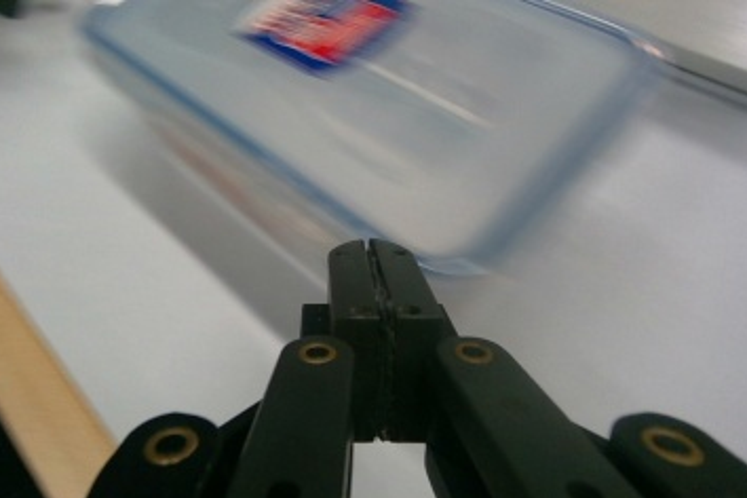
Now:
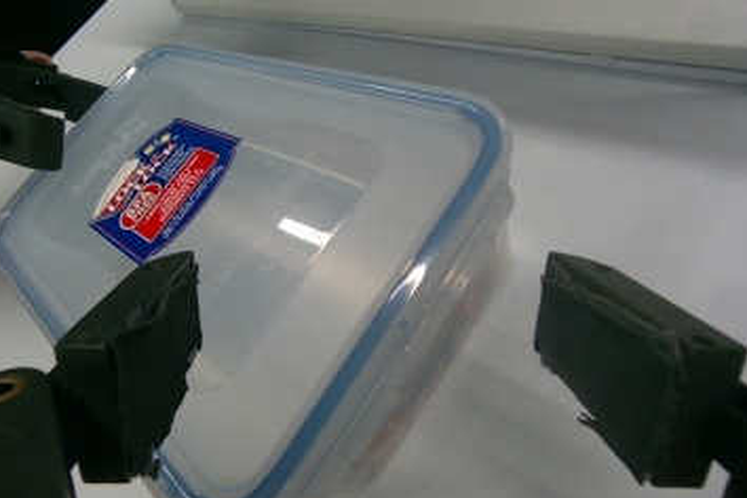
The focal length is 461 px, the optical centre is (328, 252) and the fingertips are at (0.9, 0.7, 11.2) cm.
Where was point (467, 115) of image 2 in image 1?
[619, 37]
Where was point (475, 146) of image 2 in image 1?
[628, 58]
